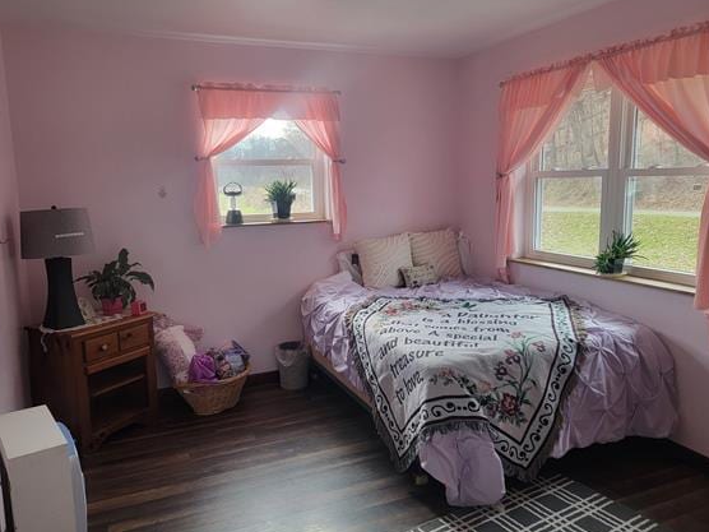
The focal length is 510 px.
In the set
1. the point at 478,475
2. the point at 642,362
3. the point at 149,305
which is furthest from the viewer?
the point at 149,305

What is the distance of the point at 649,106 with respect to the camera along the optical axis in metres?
2.59

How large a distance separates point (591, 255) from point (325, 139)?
193cm

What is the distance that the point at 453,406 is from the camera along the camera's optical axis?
218 centimetres

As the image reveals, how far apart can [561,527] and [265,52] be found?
3.21 m

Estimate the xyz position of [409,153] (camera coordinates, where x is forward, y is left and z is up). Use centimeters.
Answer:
(404, -44, 89)

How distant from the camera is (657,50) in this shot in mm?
2553

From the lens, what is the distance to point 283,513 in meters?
2.27

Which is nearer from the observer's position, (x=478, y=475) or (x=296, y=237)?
(x=478, y=475)

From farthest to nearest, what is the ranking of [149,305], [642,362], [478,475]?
[149,305]
[642,362]
[478,475]

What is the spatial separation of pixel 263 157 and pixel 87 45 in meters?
1.26

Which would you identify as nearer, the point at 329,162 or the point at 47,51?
the point at 47,51

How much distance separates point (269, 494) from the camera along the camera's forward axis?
241cm

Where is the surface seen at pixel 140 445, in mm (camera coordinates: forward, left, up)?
(2894, 1200, -1008)

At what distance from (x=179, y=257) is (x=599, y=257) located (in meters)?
2.63

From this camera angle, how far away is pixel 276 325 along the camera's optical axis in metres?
3.77

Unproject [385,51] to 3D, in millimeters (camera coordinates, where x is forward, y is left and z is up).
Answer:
(3781, -231, 1591)

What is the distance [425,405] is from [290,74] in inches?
97.7

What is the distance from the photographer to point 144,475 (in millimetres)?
2590

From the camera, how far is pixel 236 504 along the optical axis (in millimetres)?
2339

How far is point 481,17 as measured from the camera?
3.05 meters

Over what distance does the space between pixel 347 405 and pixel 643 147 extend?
2319mm

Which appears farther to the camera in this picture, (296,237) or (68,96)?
(296,237)
